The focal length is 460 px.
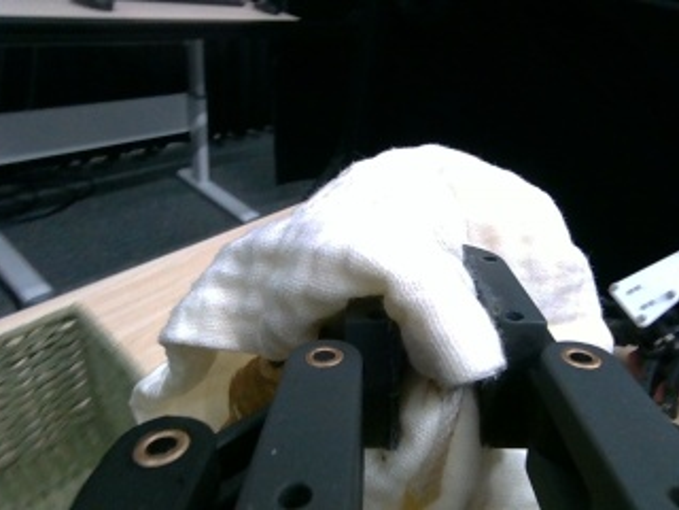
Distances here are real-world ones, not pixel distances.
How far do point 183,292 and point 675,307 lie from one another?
491 mm

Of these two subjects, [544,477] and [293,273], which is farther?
[293,273]

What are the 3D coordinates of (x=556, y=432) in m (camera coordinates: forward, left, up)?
(0.065, -0.032, -0.026)

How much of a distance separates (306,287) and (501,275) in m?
0.040

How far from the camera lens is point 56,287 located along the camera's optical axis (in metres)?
1.448

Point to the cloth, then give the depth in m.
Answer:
(391,253), 0.085 m

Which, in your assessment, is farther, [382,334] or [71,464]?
[71,464]

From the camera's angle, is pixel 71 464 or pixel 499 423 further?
pixel 71 464

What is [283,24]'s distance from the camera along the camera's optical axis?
149.7 cm

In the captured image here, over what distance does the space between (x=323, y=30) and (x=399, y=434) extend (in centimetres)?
172.1

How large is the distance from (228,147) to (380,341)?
2435 mm

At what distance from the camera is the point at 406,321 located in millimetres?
81

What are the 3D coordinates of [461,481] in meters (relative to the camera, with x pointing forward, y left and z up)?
(0.083, -0.022, -0.042)

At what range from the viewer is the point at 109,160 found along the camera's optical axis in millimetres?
2078

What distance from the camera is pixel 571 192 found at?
1.229 m

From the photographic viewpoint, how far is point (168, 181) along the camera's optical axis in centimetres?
203.1

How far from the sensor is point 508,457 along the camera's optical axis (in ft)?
0.271

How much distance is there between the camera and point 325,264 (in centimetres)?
8.9
